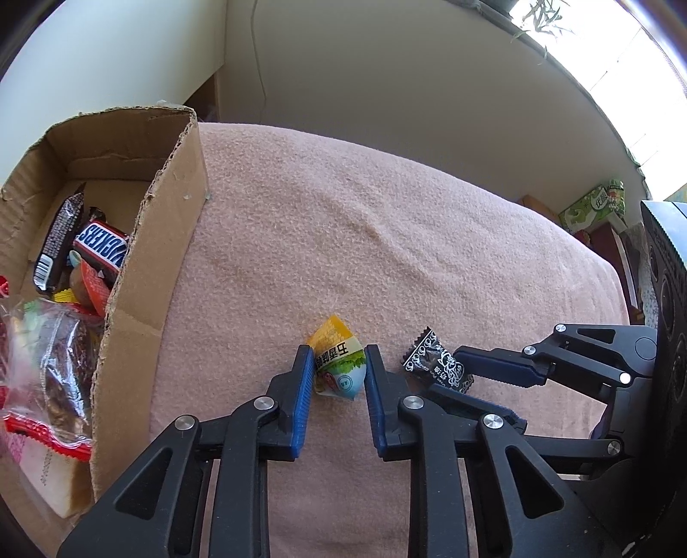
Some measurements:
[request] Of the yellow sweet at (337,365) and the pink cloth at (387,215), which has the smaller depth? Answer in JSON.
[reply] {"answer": "yellow sweet"}
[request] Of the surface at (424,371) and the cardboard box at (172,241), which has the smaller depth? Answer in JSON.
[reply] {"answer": "cardboard box at (172,241)"}
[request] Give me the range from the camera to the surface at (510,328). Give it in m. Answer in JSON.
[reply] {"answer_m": 0.170}
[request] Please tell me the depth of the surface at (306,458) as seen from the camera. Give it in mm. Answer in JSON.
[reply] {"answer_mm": 112}
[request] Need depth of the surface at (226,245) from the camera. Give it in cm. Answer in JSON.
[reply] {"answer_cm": 14.1}
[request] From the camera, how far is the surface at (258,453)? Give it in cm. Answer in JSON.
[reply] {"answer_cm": 6.3}
